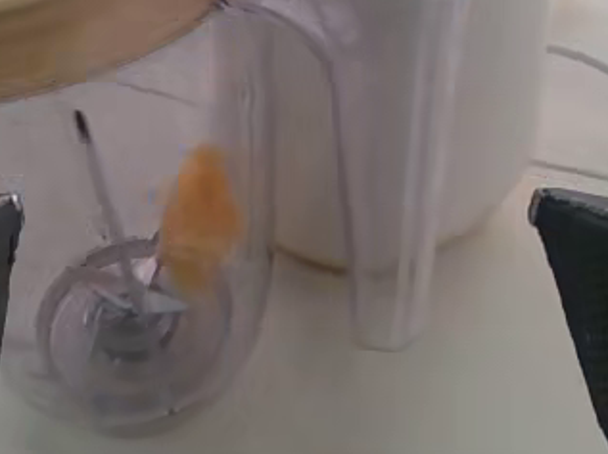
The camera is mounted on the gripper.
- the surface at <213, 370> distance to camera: 10.8 in
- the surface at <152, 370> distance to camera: 10.6 in
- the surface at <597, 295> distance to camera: 3.6 in
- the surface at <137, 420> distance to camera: 10.2 in
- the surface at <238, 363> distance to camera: 11.0 in
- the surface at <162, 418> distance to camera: 10.4 in
